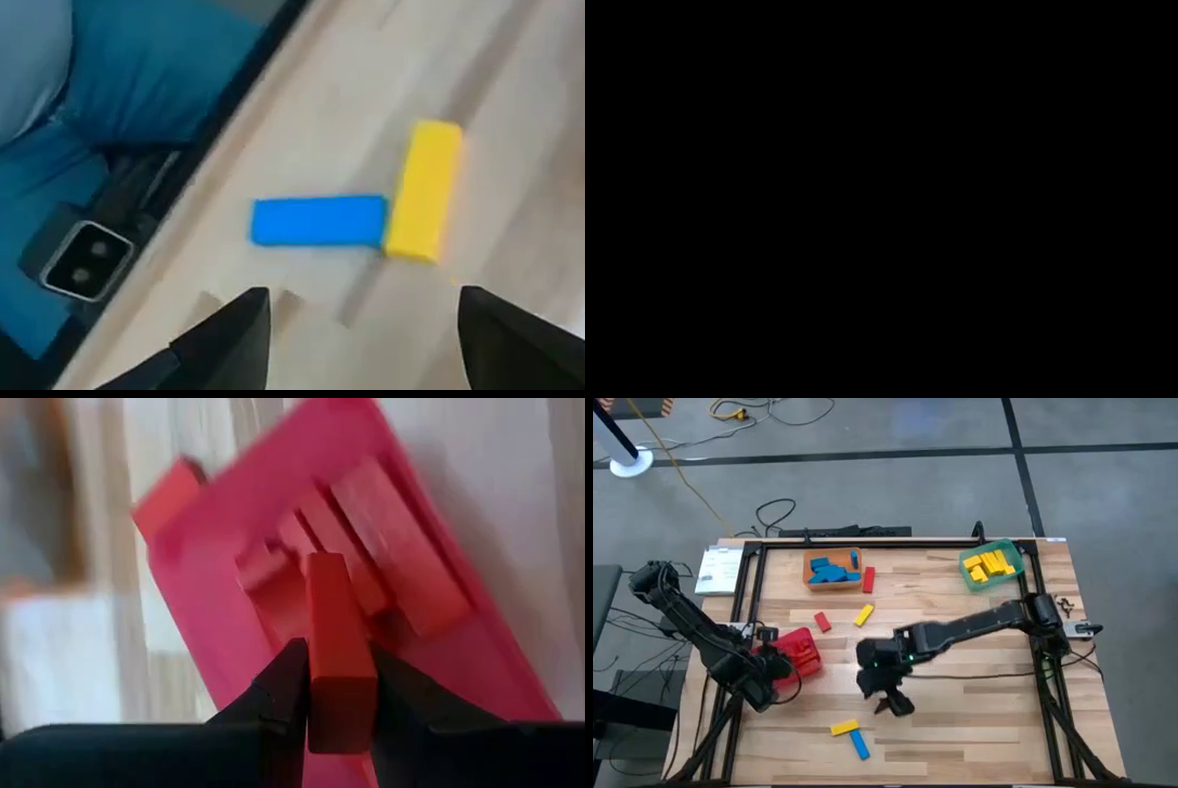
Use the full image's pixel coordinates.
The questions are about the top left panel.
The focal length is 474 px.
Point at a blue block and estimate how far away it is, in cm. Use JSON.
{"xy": [318, 222], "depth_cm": 25.4}
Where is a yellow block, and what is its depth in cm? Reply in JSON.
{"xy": [426, 188], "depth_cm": 24.2}
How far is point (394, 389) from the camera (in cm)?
22.8
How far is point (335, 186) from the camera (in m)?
0.276
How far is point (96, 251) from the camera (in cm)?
26.9
